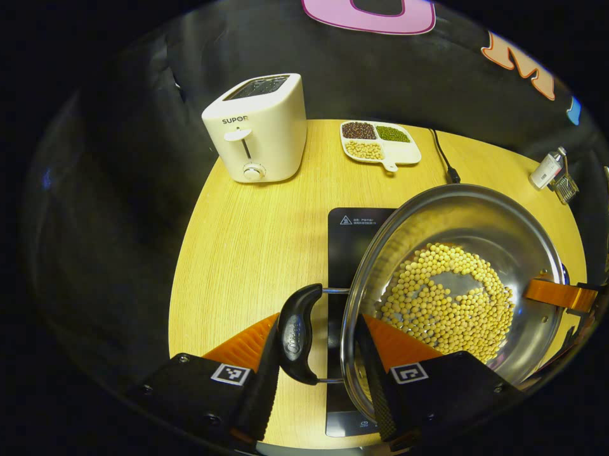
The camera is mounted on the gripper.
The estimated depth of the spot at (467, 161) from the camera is 348 mm.
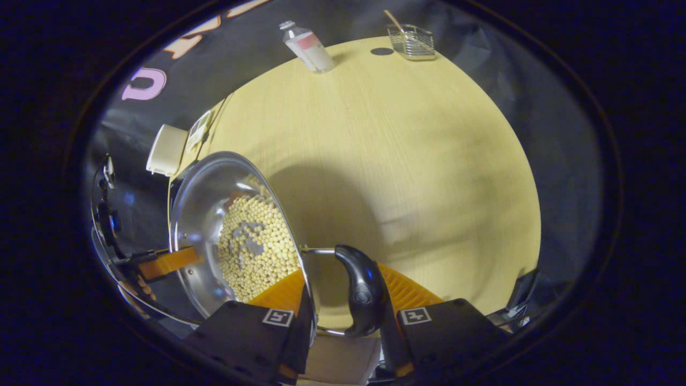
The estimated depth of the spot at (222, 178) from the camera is 180 mm.
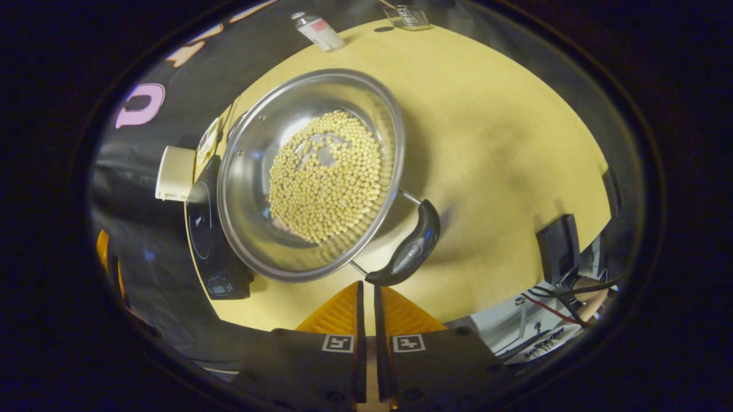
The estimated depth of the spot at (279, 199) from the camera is 258 mm.
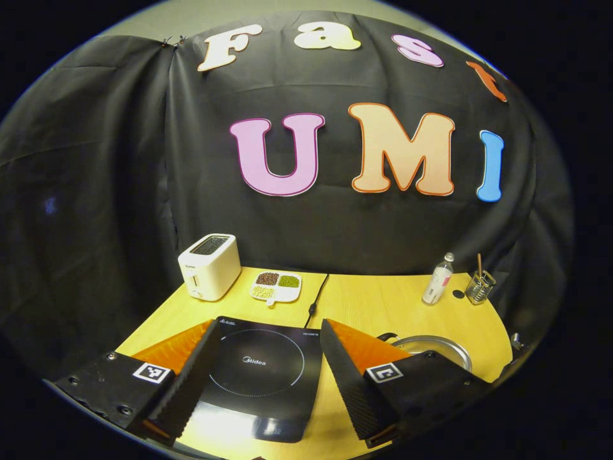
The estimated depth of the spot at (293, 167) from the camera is 580 mm.
